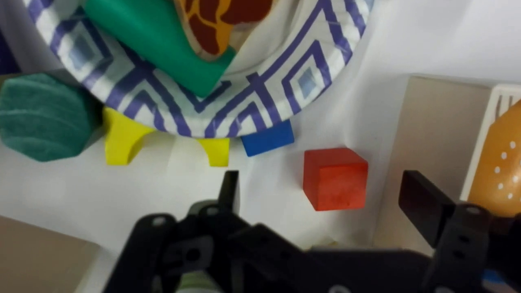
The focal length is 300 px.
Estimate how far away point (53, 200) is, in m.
0.182
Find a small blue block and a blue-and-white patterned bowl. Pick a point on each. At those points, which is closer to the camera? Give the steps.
Small blue block: at (268, 141), depth ≈ 17.4 cm
Blue-and-white patterned bowl: at (300, 86), depth ≈ 14.6 cm
Depths: 14.6 < 17.4
Answer: blue-and-white patterned bowl
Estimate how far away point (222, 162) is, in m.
0.159
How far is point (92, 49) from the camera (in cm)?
13.2
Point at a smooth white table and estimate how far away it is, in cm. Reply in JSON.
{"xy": [122, 191], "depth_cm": 18.7}
